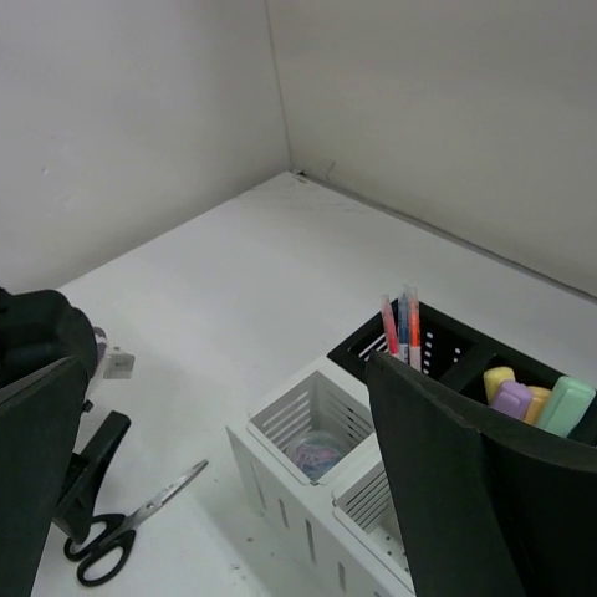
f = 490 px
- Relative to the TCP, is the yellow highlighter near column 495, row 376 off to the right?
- yes
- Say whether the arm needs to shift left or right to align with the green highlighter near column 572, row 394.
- right
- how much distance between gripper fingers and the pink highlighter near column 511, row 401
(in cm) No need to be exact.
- about 30 centimeters
